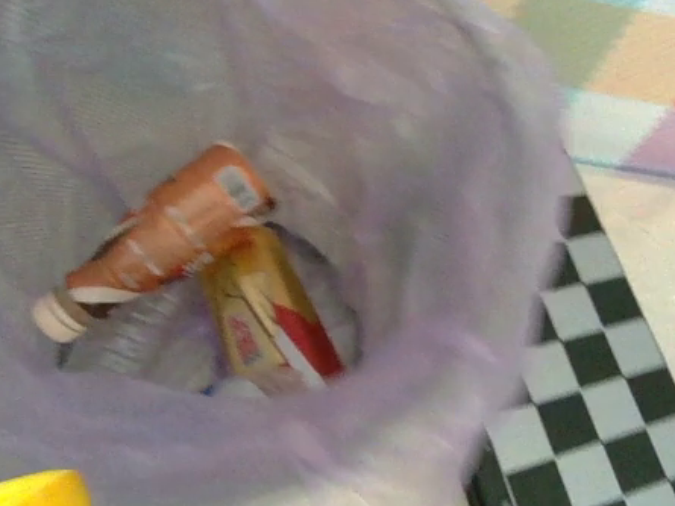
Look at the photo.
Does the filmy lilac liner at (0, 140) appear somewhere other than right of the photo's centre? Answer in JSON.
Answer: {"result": "yes"}
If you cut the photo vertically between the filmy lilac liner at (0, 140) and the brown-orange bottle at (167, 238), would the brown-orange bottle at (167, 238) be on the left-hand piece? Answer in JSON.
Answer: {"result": "no"}
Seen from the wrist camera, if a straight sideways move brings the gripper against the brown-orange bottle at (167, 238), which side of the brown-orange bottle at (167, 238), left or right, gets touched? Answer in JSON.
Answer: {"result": "right"}
